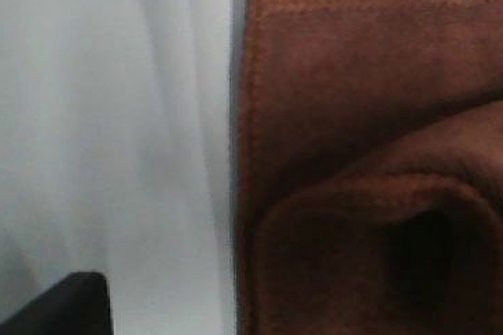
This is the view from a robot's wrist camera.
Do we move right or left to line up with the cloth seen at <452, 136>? right
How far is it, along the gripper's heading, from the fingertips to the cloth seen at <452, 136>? 1.3 in
